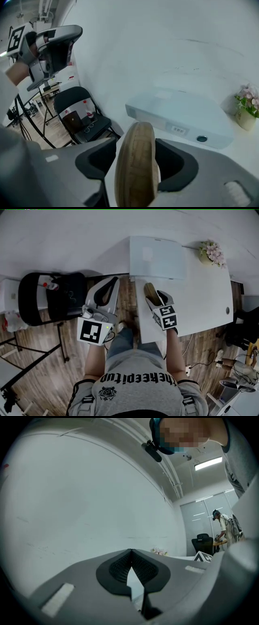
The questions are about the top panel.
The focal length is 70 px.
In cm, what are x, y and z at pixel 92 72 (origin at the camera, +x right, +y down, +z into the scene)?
(-38.1, -31.5, 65.8)

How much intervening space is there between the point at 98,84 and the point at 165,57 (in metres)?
0.617

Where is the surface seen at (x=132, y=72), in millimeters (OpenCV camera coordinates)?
(16, -194, 424)

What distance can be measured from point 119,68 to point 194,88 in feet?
1.530

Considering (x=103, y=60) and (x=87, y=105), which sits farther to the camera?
(x=87, y=105)

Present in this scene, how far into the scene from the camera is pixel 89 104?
2.909 feet

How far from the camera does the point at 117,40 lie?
1.225 feet

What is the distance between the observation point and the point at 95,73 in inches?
24.80

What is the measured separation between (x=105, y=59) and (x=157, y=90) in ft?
1.508

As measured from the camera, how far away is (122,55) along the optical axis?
0.405m

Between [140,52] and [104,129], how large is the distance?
0.766 m

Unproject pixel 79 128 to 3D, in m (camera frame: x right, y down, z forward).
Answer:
(-0.577, 0.287, 0.711)

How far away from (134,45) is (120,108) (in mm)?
502

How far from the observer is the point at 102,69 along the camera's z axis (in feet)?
1.834

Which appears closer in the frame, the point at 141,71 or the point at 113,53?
the point at 141,71

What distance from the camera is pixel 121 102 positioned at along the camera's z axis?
1.977 ft

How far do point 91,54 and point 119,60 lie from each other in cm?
35.5

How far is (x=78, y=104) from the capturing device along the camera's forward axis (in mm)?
849

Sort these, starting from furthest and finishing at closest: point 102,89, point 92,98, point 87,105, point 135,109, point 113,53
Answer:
1. point 92,98
2. point 87,105
3. point 102,89
4. point 113,53
5. point 135,109

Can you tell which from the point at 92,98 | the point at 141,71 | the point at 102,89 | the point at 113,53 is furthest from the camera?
the point at 92,98

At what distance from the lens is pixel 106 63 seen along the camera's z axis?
504mm

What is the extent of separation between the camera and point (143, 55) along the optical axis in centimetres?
34.0

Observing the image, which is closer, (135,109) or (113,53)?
(135,109)
